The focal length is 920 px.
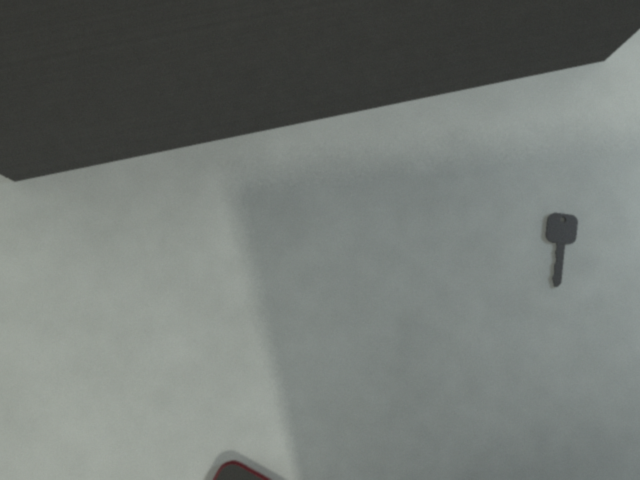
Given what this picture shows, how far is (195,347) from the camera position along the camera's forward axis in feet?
1.972

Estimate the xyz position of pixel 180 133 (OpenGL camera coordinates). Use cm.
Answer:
(-8.7, 6.7, -57.6)

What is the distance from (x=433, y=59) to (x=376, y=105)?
3.51 inches

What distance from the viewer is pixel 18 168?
0.576 metres

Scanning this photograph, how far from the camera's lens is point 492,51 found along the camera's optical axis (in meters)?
0.541

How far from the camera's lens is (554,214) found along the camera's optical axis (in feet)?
2.008

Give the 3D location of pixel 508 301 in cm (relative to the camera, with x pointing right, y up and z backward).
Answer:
(12.5, -4.1, -60.9)

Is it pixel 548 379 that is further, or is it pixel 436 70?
pixel 548 379

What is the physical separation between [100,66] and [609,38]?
0.320m

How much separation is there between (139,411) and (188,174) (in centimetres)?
15.8

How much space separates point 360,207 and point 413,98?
0.268ft

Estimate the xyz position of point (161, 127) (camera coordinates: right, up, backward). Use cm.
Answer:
(-9.5, 6.7, -55.2)

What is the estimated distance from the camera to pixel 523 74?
0.616 meters

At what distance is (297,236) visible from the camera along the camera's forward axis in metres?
0.610

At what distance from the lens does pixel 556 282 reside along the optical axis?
60.8 cm

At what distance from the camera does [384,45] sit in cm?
48.3

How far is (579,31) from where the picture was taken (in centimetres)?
53.8

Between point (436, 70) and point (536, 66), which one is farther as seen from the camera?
point (536, 66)

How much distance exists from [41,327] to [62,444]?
7.7 cm

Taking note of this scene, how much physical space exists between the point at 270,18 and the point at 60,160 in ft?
0.748
